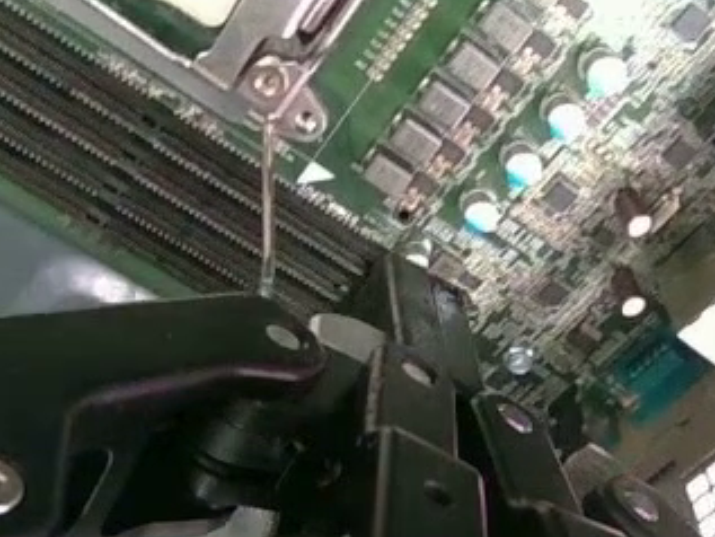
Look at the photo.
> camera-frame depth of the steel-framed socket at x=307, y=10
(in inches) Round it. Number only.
8
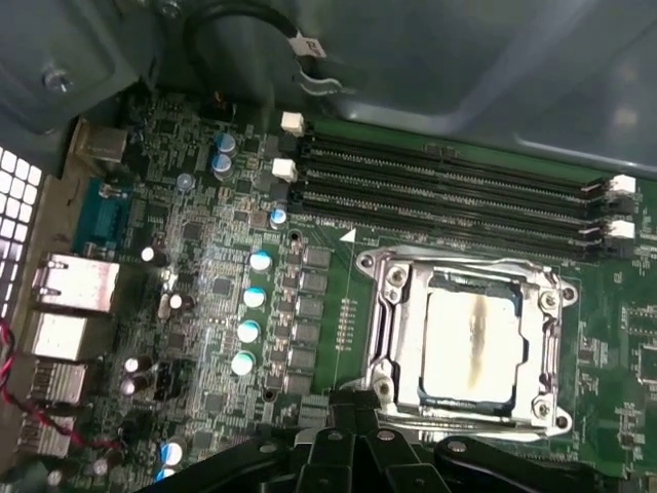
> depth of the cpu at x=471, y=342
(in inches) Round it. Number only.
7
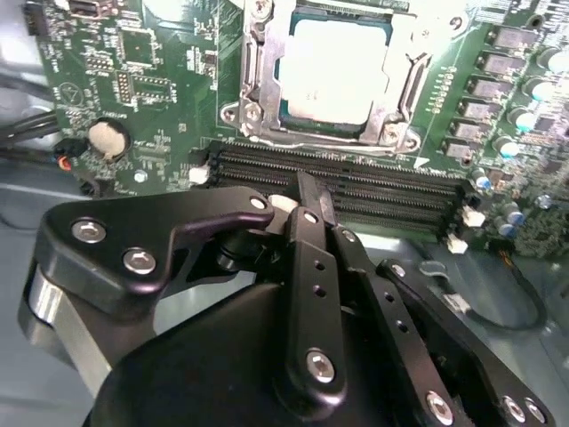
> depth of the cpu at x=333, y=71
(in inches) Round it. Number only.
6
